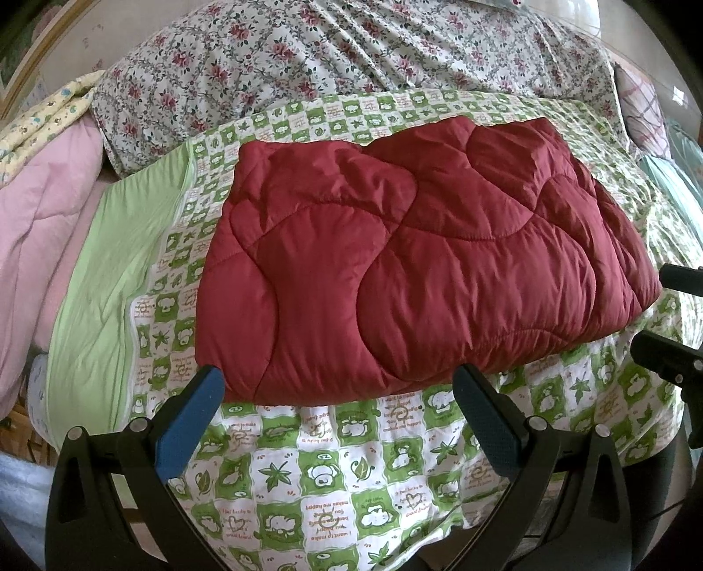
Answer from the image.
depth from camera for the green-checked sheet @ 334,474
188mm
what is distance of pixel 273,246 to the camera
224mm
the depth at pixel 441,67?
440mm
